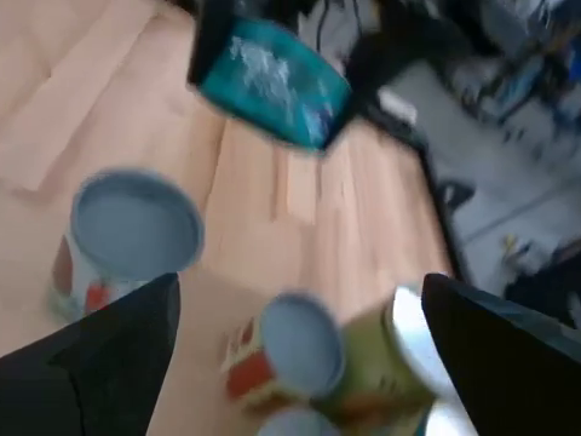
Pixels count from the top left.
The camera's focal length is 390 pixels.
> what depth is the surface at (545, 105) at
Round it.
Somewhere near 4.45 metres.
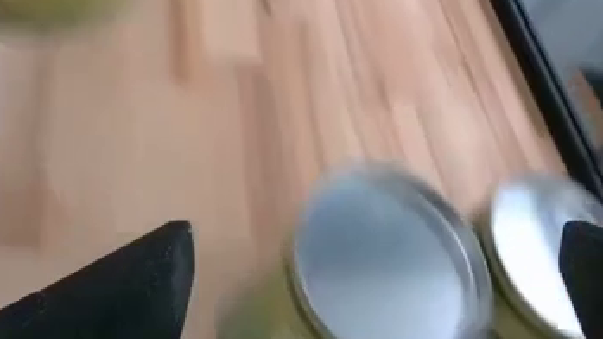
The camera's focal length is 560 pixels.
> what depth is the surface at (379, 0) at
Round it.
Somewhere near 0.48 metres.
